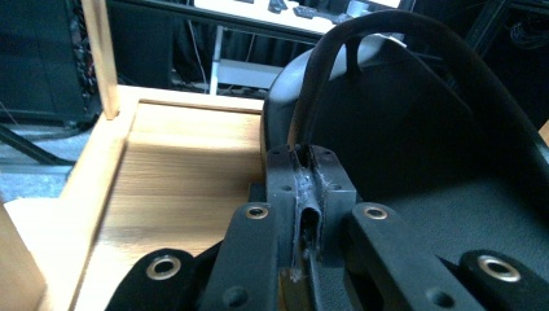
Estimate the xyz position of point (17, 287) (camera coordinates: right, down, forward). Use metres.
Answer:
(-0.077, 0.039, 0.083)

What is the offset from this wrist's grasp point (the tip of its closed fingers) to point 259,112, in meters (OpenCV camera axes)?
(-0.023, -0.047, 0.141)

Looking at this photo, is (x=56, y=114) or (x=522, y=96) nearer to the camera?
(x=522, y=96)

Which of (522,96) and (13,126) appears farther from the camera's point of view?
(13,126)

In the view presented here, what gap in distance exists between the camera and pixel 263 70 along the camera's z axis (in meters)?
1.793

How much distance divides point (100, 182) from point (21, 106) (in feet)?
5.364

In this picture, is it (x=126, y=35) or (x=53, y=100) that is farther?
(x=126, y=35)

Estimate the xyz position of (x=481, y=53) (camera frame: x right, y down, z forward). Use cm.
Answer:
(84.8, -41.9, 114.4)

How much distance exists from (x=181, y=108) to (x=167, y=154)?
0.065 metres

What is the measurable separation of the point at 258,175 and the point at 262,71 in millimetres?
1701

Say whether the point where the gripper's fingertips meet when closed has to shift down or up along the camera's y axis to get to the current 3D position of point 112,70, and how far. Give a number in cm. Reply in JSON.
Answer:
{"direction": "up", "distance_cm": 6.3}

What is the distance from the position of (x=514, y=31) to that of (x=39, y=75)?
2.000m

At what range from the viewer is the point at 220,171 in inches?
7.05

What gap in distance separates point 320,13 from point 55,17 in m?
1.179

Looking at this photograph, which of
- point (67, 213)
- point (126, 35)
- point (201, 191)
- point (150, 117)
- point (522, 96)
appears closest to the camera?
point (67, 213)

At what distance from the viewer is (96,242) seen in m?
0.122

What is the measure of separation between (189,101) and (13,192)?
3.876 ft

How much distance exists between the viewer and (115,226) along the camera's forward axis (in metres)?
0.131

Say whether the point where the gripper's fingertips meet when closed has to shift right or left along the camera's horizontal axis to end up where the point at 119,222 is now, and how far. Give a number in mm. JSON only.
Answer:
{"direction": "left", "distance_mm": 84}

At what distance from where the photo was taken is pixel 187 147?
0.629ft

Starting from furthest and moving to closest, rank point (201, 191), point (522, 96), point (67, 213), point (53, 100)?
point (53, 100)
point (522, 96)
point (201, 191)
point (67, 213)

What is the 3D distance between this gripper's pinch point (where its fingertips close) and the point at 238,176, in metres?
0.073

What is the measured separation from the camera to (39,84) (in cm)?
128.6

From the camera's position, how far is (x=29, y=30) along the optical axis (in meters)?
1.157

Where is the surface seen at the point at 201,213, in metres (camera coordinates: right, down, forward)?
(-0.039, 0.030, 0.149)

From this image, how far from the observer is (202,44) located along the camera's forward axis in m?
1.909

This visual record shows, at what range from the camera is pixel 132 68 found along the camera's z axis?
1717mm
